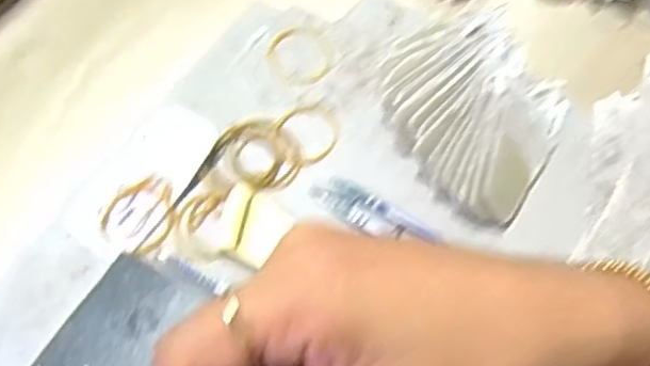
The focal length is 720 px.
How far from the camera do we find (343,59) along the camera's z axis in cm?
51.5

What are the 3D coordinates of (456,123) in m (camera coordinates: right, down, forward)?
(0.084, -0.038, 0.461)

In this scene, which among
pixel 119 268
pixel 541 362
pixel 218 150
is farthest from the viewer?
pixel 218 150

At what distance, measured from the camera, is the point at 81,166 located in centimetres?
47.6

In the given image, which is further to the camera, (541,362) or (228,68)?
(228,68)

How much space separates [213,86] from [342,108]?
9.0cm

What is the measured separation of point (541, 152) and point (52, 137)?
324mm

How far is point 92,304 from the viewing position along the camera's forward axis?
1.382 feet

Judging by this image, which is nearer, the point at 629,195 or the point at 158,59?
the point at 629,195

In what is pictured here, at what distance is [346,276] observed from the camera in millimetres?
184

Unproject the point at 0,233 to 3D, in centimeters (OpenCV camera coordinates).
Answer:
(-20.1, 3.1, 45.5)

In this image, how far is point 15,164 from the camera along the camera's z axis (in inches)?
18.67

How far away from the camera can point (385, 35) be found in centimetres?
52.1

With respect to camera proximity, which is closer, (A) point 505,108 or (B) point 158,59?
(A) point 505,108

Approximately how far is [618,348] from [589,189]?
28.7cm

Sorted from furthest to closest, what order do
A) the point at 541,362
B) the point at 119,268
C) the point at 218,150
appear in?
the point at 218,150
the point at 119,268
the point at 541,362

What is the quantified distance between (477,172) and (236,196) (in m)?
0.154

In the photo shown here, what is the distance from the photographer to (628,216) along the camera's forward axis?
435 millimetres

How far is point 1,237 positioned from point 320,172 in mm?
203

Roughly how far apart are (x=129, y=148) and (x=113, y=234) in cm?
6.0

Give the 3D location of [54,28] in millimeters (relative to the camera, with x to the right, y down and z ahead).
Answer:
(-192, -110, 524)

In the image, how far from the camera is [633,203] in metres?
0.439

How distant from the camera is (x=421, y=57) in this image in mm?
494
